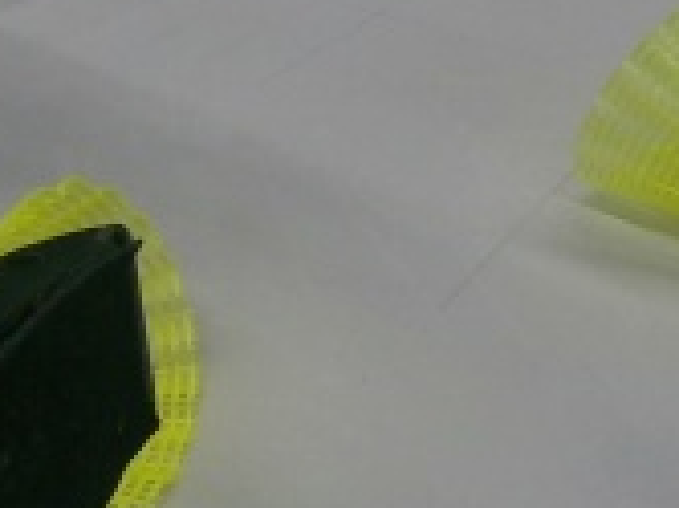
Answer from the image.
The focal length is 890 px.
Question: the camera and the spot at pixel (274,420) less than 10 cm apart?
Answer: no

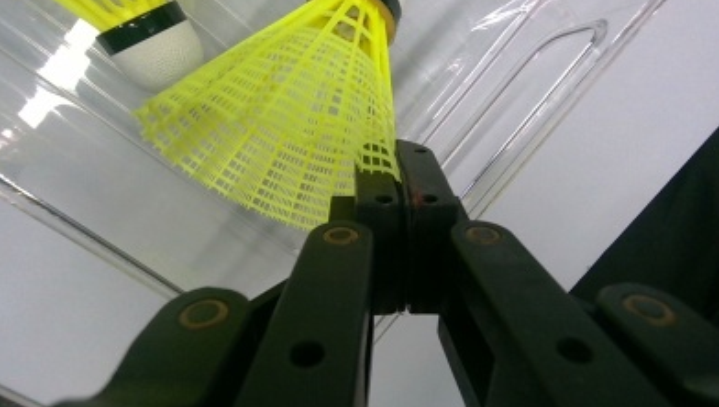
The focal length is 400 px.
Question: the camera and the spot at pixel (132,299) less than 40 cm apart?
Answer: yes

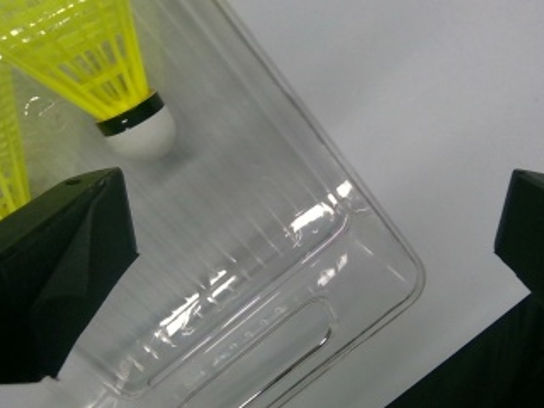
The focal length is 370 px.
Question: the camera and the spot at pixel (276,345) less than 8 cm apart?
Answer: no

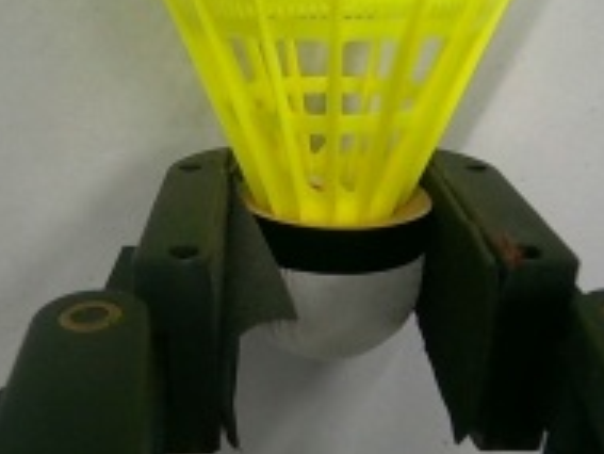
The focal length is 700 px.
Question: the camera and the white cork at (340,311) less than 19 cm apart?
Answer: yes

